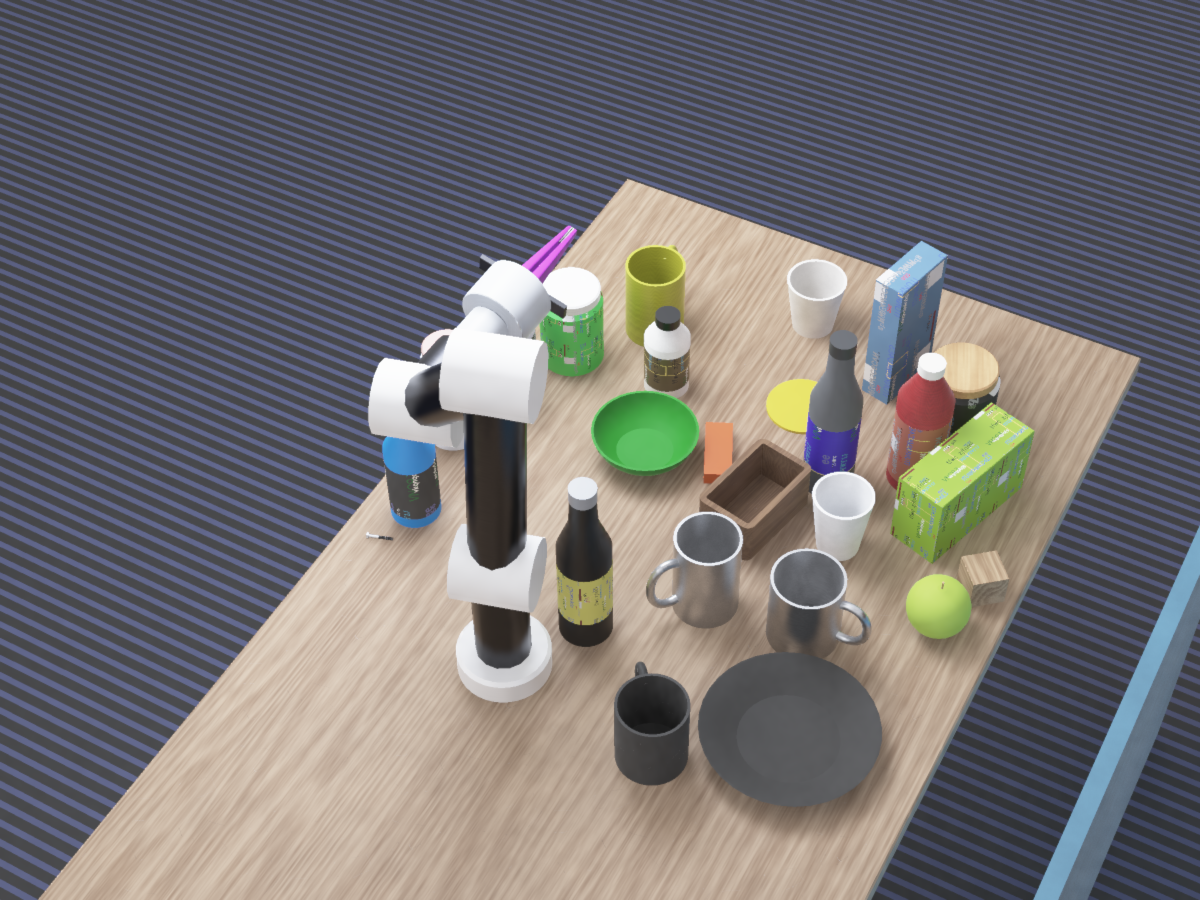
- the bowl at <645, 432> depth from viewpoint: 7.6 ft
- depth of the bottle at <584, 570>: 6.6 ft
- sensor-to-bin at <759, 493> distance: 7.4 ft
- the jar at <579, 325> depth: 7.6 ft
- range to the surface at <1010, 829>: 9.2 ft
